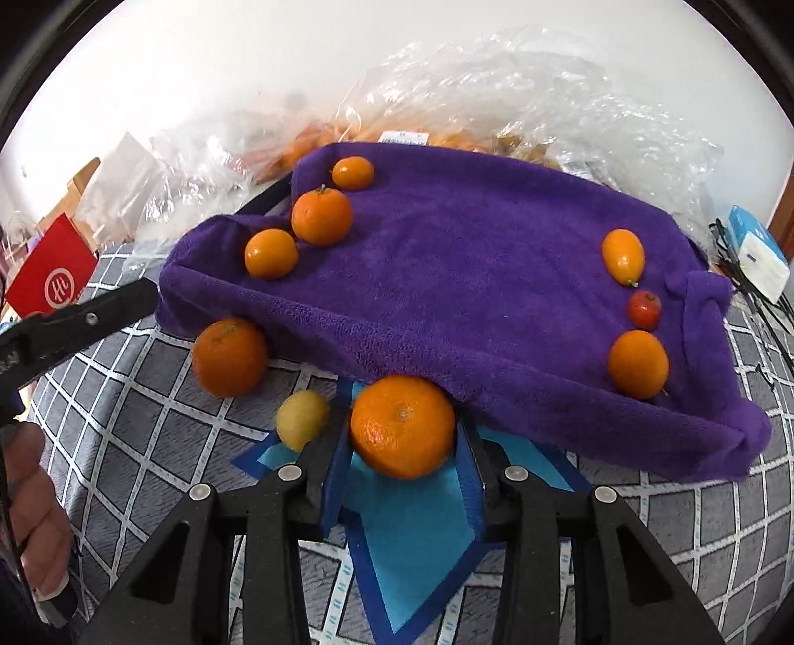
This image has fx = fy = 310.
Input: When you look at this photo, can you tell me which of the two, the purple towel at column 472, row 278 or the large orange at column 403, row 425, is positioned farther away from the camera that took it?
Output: The purple towel.
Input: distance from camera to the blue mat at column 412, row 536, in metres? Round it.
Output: 0.10 metres.
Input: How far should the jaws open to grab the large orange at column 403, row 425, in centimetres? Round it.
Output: 4 centimetres.
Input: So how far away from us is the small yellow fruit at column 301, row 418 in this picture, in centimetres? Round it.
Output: 11 centimetres.
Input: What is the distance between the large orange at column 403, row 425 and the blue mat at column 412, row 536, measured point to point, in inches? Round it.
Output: 2 inches.
